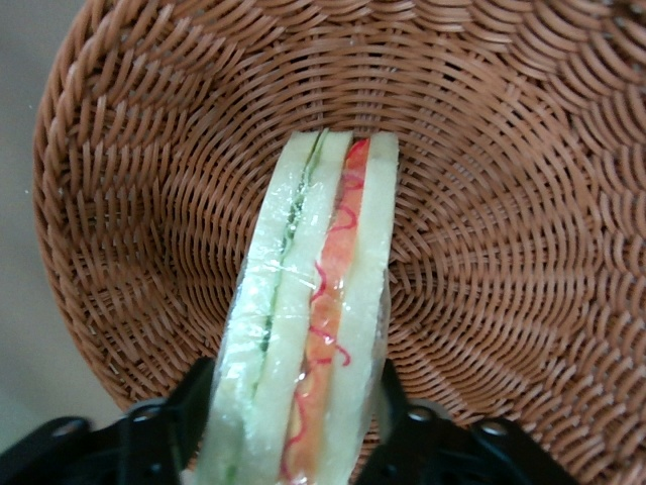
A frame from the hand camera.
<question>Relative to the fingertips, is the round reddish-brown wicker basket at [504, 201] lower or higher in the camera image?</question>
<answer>higher</answer>
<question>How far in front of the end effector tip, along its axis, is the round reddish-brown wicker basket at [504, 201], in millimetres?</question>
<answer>22 mm</answer>
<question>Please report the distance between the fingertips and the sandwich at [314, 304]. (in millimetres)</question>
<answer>51 mm</answer>
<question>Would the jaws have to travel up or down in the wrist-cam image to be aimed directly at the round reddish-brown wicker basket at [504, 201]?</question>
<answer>up</answer>
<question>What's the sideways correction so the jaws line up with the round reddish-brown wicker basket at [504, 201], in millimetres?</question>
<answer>right 92 mm</answer>
